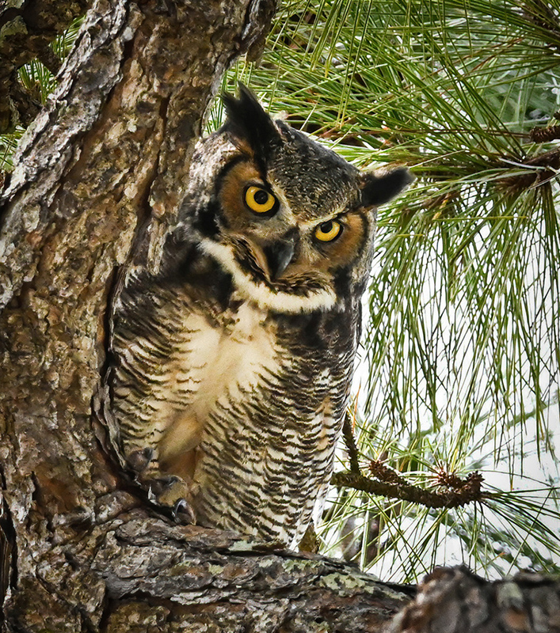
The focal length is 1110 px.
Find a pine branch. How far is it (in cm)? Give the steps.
Pixel: (414, 491)
Endpoints: (330, 482), (489, 496)
Size in pixels = √((489 − 330)² + (496 − 482)²) = 160 px
Physical size ≈ 16.0 cm
Distance = focal length × physical size / size in pixels = 1110 × 16.0 / 160 = 111.0 cm
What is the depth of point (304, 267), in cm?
91.8
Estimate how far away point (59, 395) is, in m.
0.733
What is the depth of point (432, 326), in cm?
112.5
